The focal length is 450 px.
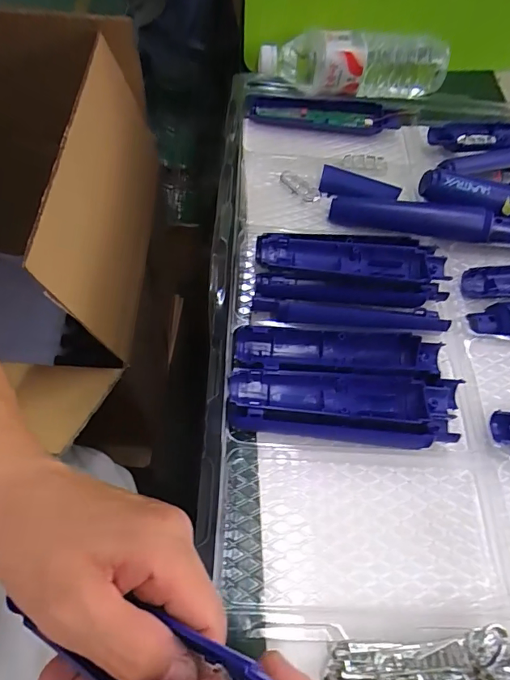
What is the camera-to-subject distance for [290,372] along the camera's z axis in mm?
347

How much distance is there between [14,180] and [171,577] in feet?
2.618

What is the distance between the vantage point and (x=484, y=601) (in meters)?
0.300

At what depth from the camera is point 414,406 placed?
352 mm

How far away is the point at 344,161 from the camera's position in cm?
49.1

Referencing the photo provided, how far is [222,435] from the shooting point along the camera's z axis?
1.068 ft

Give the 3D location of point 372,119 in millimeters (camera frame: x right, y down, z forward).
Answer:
(129, -242, 495)

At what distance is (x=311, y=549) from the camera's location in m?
0.312

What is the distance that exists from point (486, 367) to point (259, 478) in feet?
0.711

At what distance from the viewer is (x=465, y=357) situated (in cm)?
38.4

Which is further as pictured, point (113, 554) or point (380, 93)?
point (380, 93)

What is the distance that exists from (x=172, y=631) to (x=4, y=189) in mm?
836

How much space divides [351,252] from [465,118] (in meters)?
0.248

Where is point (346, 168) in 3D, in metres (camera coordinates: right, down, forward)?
(0.099, -0.184, 0.485)

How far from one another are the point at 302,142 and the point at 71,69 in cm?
29.6

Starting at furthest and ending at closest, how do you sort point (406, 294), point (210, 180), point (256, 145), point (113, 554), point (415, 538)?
point (210, 180), point (256, 145), point (406, 294), point (415, 538), point (113, 554)

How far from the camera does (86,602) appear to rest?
0.185m

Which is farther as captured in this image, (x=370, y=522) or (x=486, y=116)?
(x=486, y=116)

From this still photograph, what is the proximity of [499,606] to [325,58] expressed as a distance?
511mm

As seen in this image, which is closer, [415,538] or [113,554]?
[113,554]

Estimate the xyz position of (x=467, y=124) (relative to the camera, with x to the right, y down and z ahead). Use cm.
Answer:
(23.7, -24.0, 50.2)

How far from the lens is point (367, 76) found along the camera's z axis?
50.5 centimetres

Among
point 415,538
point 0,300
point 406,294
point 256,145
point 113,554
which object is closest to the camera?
point 113,554
